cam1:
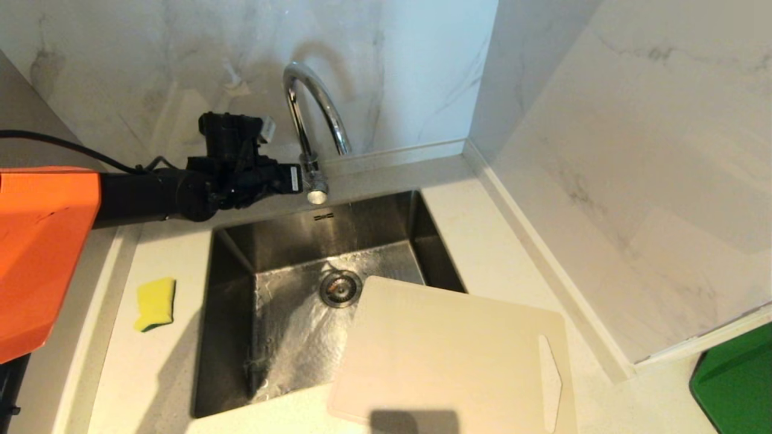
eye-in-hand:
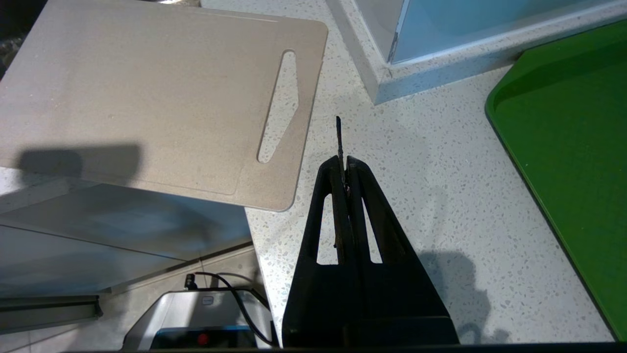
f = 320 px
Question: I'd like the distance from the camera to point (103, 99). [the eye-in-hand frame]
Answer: 365 mm.

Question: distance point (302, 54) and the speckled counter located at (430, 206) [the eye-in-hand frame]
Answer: 230 mm.

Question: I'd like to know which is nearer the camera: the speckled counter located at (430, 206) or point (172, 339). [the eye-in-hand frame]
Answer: The speckled counter located at (430, 206).

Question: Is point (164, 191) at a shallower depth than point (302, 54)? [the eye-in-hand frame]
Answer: Yes.

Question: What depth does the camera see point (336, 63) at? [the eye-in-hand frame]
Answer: 379 mm.

